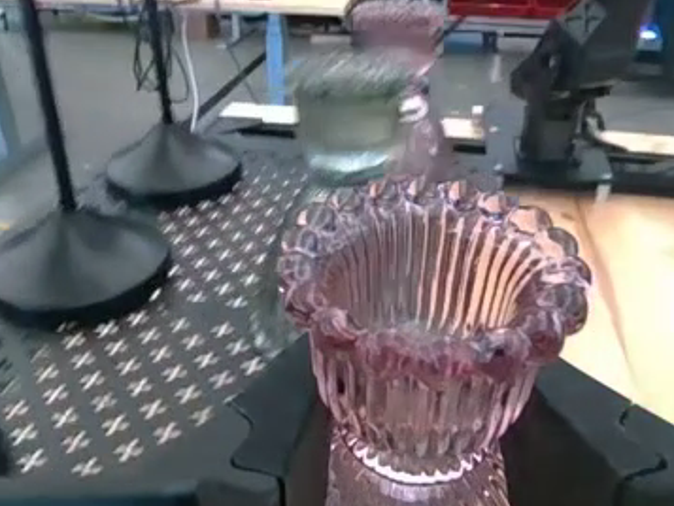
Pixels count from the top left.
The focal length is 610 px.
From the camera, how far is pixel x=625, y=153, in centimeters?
Close to 63.7 centimeters.
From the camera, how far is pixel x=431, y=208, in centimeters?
Close to 9.2 centimeters.
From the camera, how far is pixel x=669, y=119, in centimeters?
Close to 310.9 centimeters.
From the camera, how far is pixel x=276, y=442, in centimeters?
Close to 6.6 centimeters.
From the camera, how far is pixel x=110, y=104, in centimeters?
Close to 325.1 centimeters.
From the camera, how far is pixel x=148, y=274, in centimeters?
Close to 23.0 centimeters.
